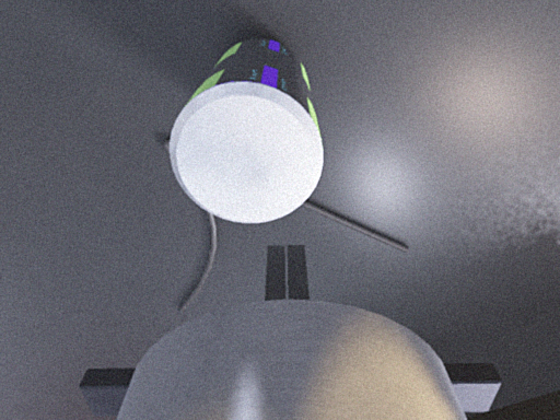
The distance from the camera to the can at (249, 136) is 14.8 centimetres.
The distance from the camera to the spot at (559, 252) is 33.4 centimetres.
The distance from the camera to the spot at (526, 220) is 31.5 centimetres.
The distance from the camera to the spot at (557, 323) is 38.6 centimetres.
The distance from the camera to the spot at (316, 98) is 26.1 centimetres.
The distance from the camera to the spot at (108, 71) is 25.2 centimetres.
